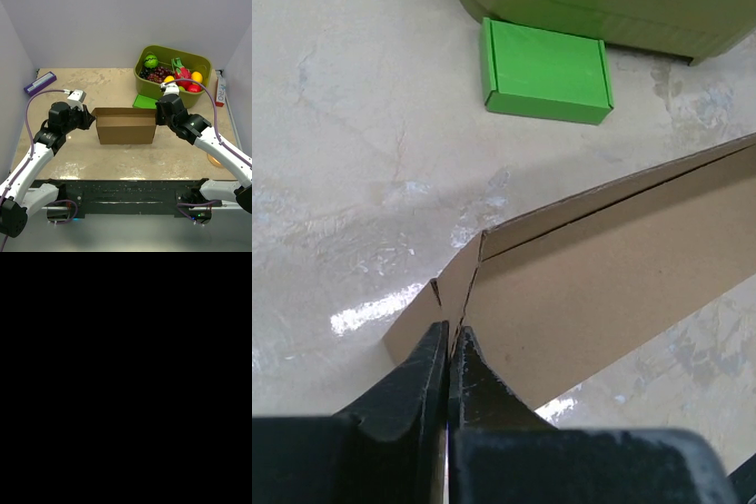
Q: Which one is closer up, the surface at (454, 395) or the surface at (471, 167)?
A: The surface at (454, 395).
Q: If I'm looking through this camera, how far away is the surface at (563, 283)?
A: ~196 mm.
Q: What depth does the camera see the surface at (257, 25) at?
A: ~353 mm.
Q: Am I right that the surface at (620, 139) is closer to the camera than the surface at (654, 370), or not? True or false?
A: False.
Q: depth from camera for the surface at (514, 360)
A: ~177 mm.
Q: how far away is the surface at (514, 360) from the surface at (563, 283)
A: ~42 mm.
